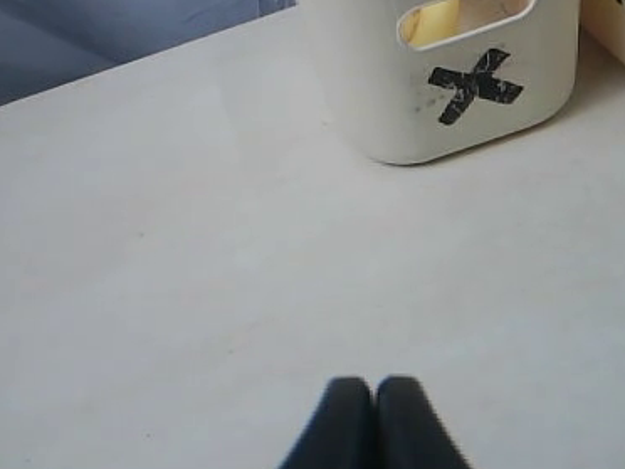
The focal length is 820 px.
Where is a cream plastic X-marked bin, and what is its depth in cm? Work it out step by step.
Pixel: (409, 105)
Edge pixels: (298, 6), (578, 6)
Span in the image = 578 - 298 = 280 px
Physical span ~ 16.3 cm
Distance = focal length * physical span / span in the image = 820 * 16.3 / 280 = 47.7 cm
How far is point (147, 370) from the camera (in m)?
0.46
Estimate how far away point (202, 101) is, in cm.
63.2
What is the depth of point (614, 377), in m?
0.40
